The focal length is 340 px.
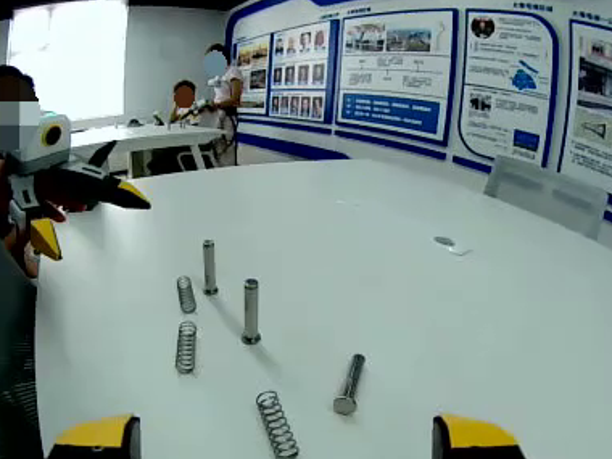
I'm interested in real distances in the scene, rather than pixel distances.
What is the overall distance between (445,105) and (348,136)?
1.065 meters

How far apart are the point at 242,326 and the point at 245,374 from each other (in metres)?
0.065

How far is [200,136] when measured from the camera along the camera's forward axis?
2310 millimetres

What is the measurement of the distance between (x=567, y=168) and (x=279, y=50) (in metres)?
3.271

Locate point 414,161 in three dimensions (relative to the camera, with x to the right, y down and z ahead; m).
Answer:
(0.864, -0.547, 2.578)

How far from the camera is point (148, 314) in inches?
11.81

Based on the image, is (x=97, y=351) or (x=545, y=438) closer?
(x=545, y=438)

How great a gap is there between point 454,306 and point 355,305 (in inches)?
4.86

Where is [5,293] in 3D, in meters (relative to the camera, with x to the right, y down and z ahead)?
(-0.320, 0.060, 0.252)

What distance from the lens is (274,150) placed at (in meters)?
4.105

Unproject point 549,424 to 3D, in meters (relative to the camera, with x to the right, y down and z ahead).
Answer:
(0.206, 0.153, 0.191)

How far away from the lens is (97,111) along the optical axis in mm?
3761

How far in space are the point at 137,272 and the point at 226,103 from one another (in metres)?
2.527

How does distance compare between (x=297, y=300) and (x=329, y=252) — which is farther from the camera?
(x=329, y=252)

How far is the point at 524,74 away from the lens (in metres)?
1.690

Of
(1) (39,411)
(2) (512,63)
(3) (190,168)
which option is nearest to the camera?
(1) (39,411)

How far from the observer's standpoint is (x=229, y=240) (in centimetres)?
48.6

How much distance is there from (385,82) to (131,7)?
369.1cm

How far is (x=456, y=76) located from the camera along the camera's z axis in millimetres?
2100

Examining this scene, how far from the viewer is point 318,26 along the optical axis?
10.099 ft

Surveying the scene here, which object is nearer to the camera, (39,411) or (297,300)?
(39,411)

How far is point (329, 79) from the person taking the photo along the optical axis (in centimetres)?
312.7

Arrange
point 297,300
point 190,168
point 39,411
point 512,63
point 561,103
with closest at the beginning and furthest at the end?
point 39,411
point 297,300
point 561,103
point 512,63
point 190,168
